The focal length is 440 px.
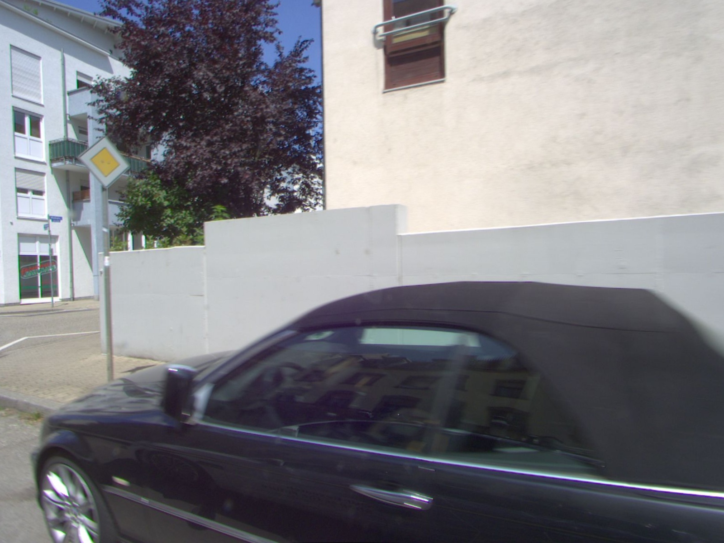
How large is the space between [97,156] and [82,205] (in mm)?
21505

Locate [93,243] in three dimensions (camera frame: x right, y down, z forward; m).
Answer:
(-13.86, -1.37, 22.40)

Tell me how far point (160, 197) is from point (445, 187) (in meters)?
5.54

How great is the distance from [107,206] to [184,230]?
18958 mm

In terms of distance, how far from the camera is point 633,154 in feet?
19.0

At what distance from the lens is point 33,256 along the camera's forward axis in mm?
25020

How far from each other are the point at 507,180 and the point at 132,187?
7248mm

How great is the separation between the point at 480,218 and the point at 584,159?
1.48m

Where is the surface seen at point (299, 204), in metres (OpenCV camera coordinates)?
(-1.63, -1.69, 11.59)

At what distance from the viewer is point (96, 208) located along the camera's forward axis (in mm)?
22450

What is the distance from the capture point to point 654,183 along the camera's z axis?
5.71 metres

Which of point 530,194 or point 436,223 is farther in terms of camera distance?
point 436,223

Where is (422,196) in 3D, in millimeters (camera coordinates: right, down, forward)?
(916, -1103, 6838)

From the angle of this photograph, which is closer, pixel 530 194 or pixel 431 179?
pixel 530 194

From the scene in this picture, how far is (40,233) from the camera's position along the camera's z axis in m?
21.5

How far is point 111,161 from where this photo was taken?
5.01 metres

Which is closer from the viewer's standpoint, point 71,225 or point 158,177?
point 158,177

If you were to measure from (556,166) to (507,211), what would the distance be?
817 mm

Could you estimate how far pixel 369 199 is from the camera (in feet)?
23.5

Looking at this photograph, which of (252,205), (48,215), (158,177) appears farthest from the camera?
(48,215)

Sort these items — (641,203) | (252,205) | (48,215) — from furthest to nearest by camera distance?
(48,215)
(252,205)
(641,203)

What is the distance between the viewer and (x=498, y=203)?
6420 millimetres

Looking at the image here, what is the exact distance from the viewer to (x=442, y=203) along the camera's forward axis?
22.0 ft
